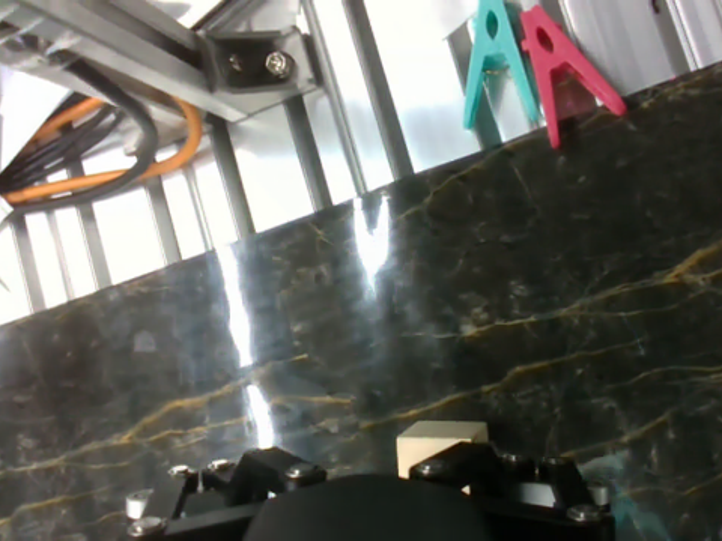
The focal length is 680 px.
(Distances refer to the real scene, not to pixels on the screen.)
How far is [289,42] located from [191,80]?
0.06m

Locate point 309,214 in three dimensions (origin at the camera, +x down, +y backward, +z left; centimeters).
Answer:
(-2.5, -30.3, 2.3)

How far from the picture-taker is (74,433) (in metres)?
0.31

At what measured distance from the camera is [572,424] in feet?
0.91

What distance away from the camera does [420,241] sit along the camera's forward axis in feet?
0.96

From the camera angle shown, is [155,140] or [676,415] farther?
[155,140]

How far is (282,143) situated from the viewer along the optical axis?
12.13 inches

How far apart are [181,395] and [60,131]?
0.453 feet

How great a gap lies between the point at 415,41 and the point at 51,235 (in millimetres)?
191

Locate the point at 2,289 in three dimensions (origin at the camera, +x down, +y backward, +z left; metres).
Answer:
(0.009, -0.326, 0.168)

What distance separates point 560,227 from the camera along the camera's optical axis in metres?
0.28

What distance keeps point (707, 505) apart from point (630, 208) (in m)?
0.12

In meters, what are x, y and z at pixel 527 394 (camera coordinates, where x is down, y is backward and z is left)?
(0.052, -0.282, -0.069)

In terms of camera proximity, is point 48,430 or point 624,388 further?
point 48,430

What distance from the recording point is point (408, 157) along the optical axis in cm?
29.7

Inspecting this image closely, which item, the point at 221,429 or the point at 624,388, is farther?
the point at 221,429

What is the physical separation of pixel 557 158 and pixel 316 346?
131mm

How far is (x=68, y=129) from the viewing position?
32.6cm

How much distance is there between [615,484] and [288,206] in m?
0.18

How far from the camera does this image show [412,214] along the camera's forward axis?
0.968ft

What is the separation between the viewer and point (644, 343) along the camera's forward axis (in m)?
0.28
